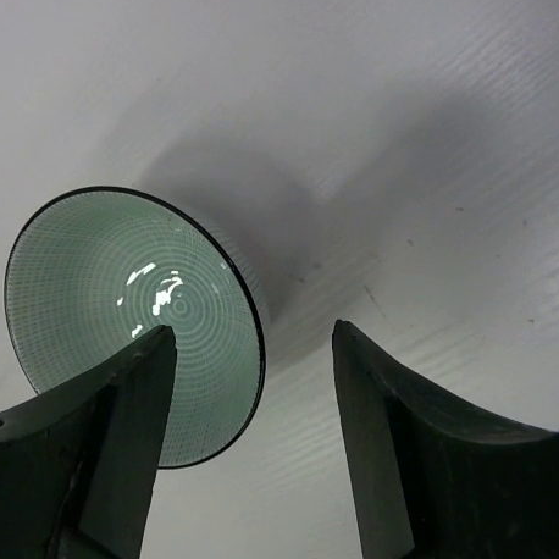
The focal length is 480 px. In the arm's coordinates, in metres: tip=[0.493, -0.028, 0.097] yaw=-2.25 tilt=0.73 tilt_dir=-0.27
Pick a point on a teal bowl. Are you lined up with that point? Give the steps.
Teal bowl: at (110, 263)
Spot straight below the gripper: (310, 281)
Offset right in the picture ≈ -0.081 m
Offset up in the picture ≈ 0.009 m
Picture right, in the arm's axes = (cos(yaw), sin(yaw)) = (cos(-2.25), sin(-2.25)) = (-0.628, -0.778)
Picture up, in the arm's axes = (-sin(yaw), cos(yaw)) = (0.778, -0.628)
Move = offset right × picture right + offset up × picture up = -0.081 × (-0.628, -0.778) + 0.009 × (0.778, -0.628) = (0.058, 0.057) m
New position = tip + move = (0.493, -0.028) + (0.058, 0.057) = (0.551, 0.029) m
Length of the move = √(0.058² + 0.057²) = 0.081 m
Lined up (within 0.02 m)? 0.081 ≥ 0.02, so no
